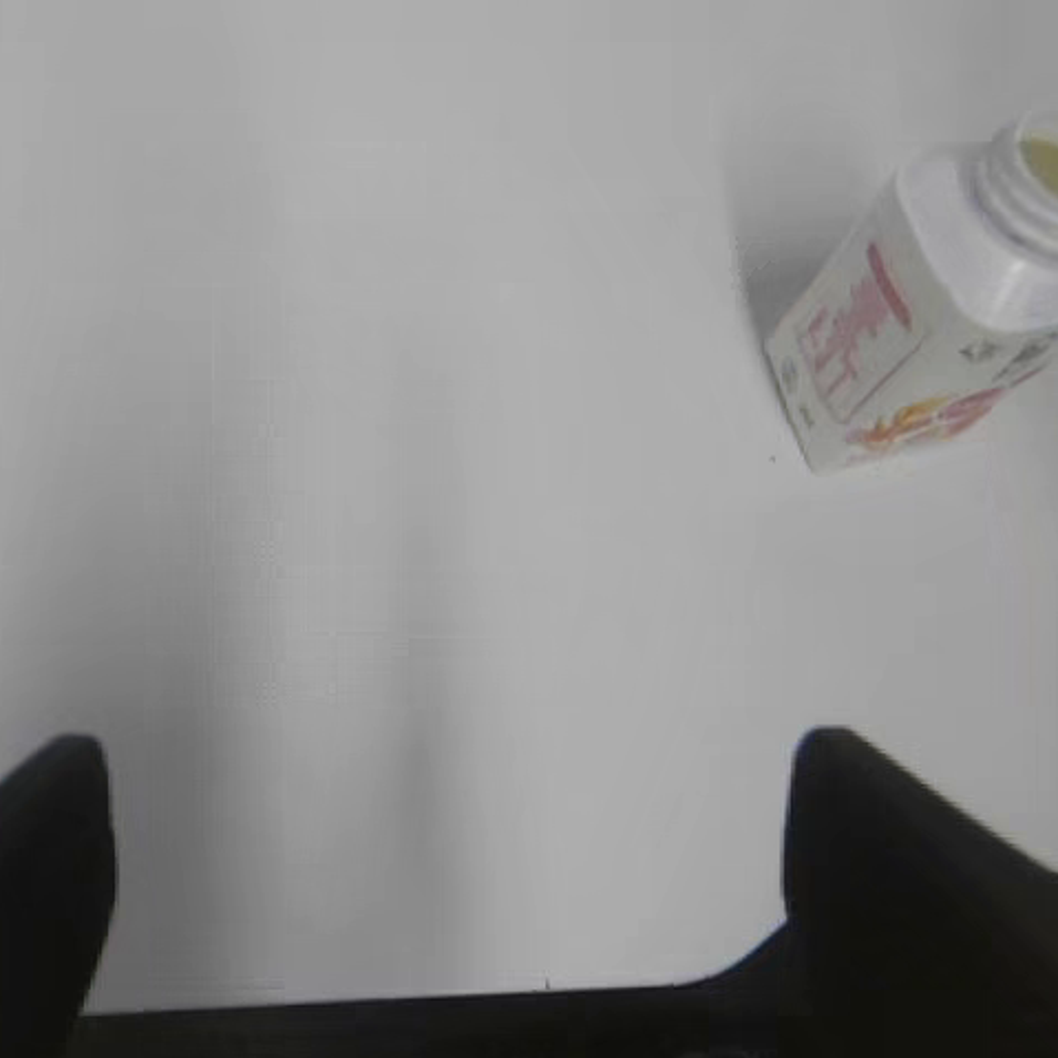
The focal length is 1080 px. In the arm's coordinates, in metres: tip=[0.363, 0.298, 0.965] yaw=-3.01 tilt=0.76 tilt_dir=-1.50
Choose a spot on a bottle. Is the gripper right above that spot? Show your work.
Bottle: pixel (992, 244)
Where the gripper would land: (393, 897)
Gap right in the image ≈ 0.134 m
Gap up in the image ≈ 0.142 m
Image right, in the arm's axes = (cos(yaw), sin(yaw)) = (cos(-3.01), sin(-3.01)) = (-0.991, -0.131)
Image up, in the arm's axes = (-sin(yaw), cos(yaw)) = (0.131, -0.991)
Move = gap right × image right + gap up × image up = 0.134 × (-0.991, -0.131) + 0.142 × (0.131, -0.991) = (-0.114, -0.158) m
New position = tip + move = (0.363, 0.298) + (-0.114, -0.158) = (0.249, 0.140) m
Length of the move = √((-0.114)² + (-0.158)²) = 0.195 m
Lined up (within 0.02 m)? 0.195 ≥ 0.02, so no
